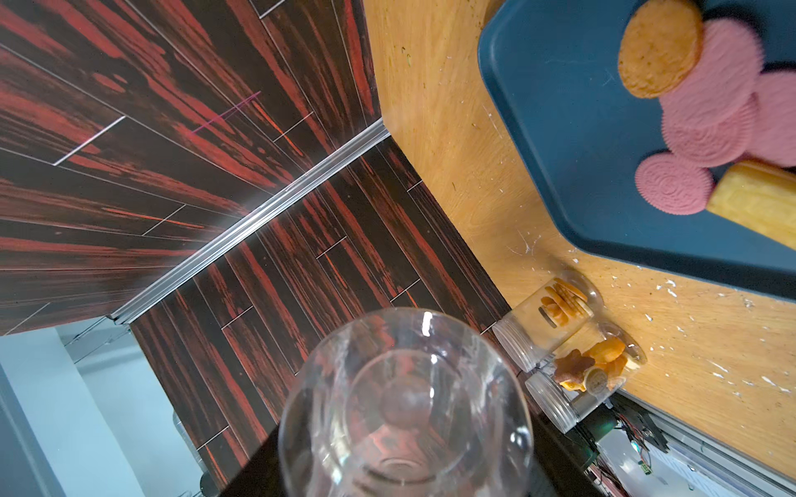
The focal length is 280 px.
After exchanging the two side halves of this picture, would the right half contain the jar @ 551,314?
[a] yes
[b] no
b
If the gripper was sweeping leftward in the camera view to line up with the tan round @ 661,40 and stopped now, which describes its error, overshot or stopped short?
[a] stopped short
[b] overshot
b
